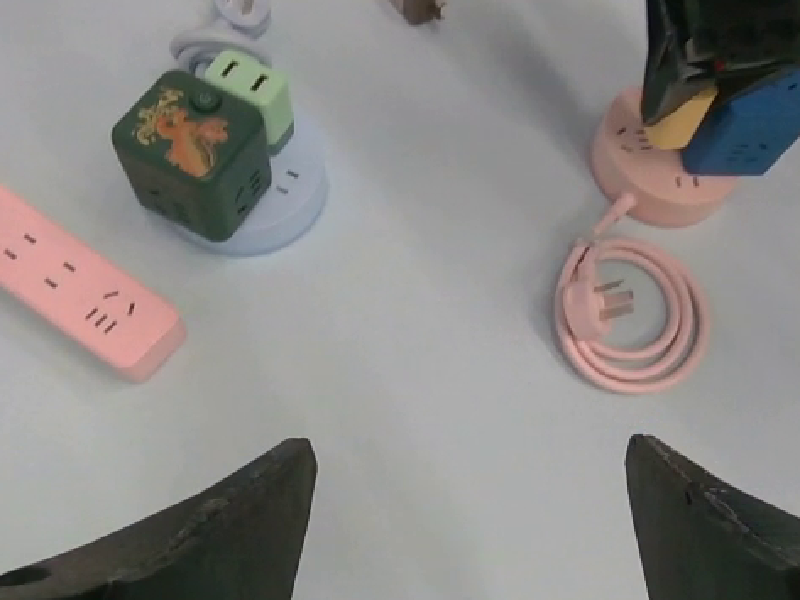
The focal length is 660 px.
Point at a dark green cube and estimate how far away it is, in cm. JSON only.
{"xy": [190, 144], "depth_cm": 31.8}
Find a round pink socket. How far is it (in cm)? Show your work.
Position in the image: (675, 198)
Edge pixels: (602, 123), (704, 217)
Apparent size = sqrt((704 - 602)**2 + (217 - 123)**2) = 139 px
Real size ~ 9.4 cm
Distance = focal length * real size / apparent size = 660 * 9.4 / 139 = 44.6 cm
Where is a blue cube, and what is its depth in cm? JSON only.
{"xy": [743, 139], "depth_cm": 40.4}
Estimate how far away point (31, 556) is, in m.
0.328
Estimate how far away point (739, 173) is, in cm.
43.7
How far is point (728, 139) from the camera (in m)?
0.403
